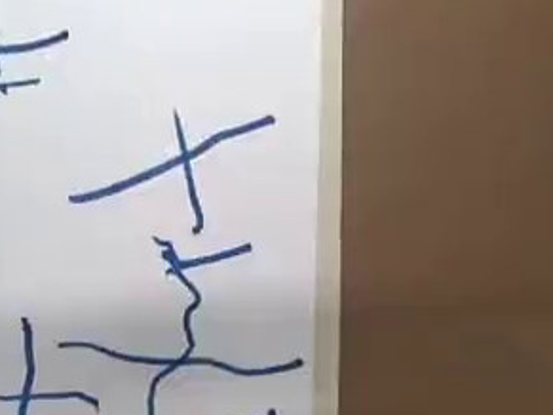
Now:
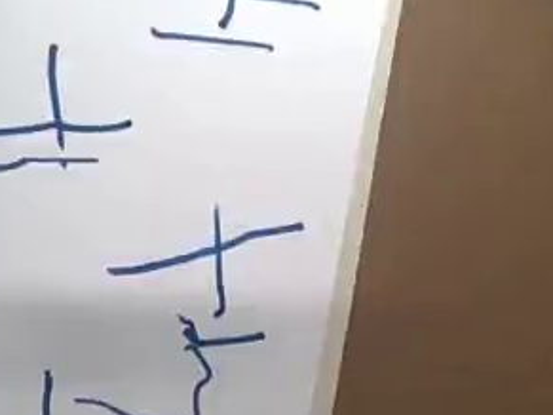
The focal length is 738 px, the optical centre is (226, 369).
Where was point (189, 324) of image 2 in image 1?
[166, 246]
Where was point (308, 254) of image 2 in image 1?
[285, 148]
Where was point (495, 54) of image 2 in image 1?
out of view
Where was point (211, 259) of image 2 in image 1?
[180, 171]
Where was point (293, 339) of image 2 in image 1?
[283, 245]
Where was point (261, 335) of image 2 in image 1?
[247, 247]
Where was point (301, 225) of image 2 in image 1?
[271, 118]
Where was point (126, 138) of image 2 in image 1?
[65, 50]
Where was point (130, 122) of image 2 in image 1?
[66, 33]
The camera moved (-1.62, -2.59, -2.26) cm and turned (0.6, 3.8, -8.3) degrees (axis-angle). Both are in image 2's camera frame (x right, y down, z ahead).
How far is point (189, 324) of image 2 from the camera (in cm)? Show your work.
In image 1: (166, 246)
Lens distortion: small
Without the rotation = (166, 246) rotated by (-0.6, -3.8, 8.3) degrees = (135, 242)
Shift in y = 242 − 324 = -82 px
Pixels from centre = 242 − 369 = -127 px
Depth = (focal length × move down − pixels from centre × move ahead) / shift = (738 × (-2.59) − (-127) × (-2.26)) / (-82) = (-1911.42 − 287.02) / (-82) = -2198.44 / (-82) = 26.8 cm
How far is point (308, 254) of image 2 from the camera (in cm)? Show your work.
In image 1: (285, 148)
Lens distortion: small
Without the rotation = (285, 148) rotated by (-0.6, -3.8, 8.3) degrees = (266, 165)
Shift in y = 165 − 254 = -89 px
Pixels from centre = 165 − 369 = -204 px
Depth = (focal length × move down − pixels from centre × move ahead) / shift = (738 × (-2.59) − (-204) × (-2.26)) / (-89) = (-1911.42 − 461.04) / (-89) = -2372.46 / (-89) = 26.7 cm
